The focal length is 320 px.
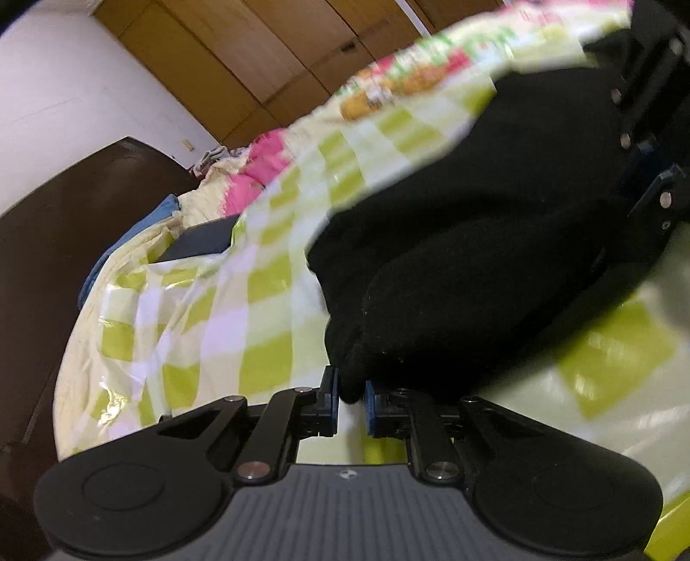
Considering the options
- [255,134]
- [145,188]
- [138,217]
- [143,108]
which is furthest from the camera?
[255,134]

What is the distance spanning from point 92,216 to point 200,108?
1.622m

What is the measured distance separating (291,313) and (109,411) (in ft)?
1.029

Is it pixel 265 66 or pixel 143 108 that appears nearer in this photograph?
pixel 143 108

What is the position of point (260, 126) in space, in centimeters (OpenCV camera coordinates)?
(-61.4, -123.2, 198.4)

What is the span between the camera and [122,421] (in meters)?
0.320

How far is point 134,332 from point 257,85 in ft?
6.812

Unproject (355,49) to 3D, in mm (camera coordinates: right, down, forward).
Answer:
(56, -1689, 1677)

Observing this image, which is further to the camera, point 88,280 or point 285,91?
point 285,91

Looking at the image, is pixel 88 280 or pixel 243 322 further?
pixel 88 280

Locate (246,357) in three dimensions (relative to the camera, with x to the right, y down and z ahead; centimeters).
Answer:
(-9.0, 5.1, 27.3)

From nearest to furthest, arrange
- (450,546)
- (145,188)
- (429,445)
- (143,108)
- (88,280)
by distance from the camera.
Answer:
(450,546) < (429,445) < (88,280) < (145,188) < (143,108)

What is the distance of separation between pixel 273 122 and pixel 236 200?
1.614 meters

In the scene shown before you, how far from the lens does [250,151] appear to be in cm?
112.3

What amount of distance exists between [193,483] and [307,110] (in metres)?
2.339

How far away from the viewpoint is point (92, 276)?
0.498m

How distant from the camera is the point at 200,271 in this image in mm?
449

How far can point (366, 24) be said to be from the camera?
61.22 inches

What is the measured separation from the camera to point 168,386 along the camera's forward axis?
0.942 feet

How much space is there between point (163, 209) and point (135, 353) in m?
0.481

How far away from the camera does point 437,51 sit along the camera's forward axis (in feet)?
2.464

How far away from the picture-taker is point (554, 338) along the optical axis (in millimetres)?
122

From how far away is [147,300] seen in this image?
0.404 m
